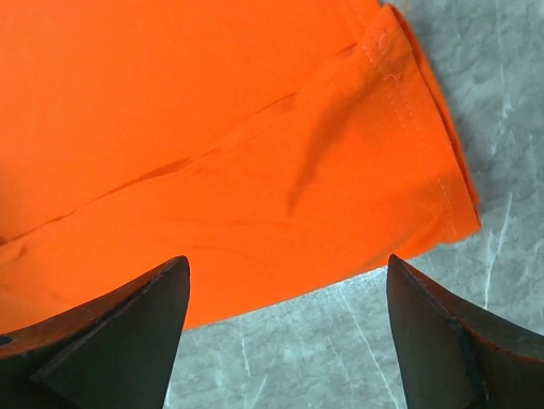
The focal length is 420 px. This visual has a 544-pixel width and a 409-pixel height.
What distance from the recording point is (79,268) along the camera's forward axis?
343 millimetres

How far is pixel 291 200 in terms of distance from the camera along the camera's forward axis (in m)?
0.247

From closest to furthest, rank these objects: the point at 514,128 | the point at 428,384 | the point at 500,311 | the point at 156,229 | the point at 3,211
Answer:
the point at 428,384, the point at 514,128, the point at 500,311, the point at 156,229, the point at 3,211

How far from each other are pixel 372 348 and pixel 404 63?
0.165 meters

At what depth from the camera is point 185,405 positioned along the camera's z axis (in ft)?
1.104

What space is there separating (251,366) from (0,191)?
0.846ft

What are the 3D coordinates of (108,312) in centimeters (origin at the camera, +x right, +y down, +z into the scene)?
(-3.6, 2.4, 9.5)

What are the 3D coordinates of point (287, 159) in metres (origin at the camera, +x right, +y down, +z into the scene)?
(0.009, -0.026, 0.243)

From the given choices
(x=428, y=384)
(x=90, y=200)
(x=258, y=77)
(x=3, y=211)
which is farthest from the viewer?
(x=3, y=211)

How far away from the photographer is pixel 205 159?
26.8 centimetres

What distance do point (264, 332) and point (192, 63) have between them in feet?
0.589

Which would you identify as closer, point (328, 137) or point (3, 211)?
point (328, 137)

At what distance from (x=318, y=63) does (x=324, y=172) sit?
0.192ft

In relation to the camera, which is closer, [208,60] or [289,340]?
[208,60]

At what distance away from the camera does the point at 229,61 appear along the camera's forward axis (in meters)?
0.248

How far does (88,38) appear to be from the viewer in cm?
28.9

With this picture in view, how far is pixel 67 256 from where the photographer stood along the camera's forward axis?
1.135ft

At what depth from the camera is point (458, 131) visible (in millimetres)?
203

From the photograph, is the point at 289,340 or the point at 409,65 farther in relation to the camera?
the point at 289,340

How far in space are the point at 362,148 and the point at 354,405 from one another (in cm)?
16.7

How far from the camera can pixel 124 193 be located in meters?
0.306

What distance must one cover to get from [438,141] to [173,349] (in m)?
0.153

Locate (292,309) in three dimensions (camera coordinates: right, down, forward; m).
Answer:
(0.014, 0.068, 0.270)
